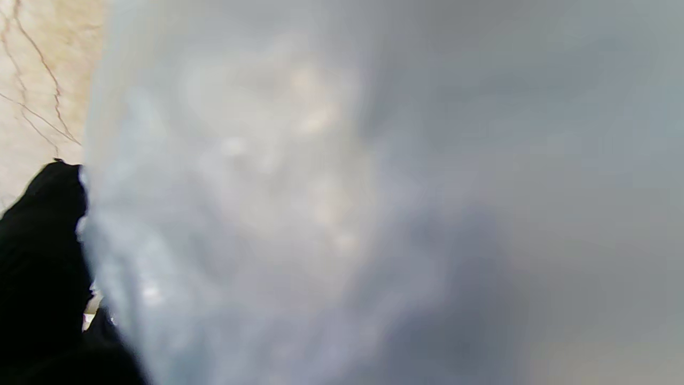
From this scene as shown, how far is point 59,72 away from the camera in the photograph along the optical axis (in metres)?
0.12

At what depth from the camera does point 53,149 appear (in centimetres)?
17.2

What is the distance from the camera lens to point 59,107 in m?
0.14

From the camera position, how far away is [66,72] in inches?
4.61

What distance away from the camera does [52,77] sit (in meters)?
0.12

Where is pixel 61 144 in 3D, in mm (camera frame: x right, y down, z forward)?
(-157, -33, 165)

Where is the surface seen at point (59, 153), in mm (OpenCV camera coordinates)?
(-167, -30, 174)

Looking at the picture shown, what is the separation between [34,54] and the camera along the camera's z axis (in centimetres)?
10.9

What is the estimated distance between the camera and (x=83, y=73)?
117 millimetres

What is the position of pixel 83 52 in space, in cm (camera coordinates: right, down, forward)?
(-9.3, -5.5, 10.6)

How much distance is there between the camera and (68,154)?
6.88 inches

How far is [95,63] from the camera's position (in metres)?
0.11
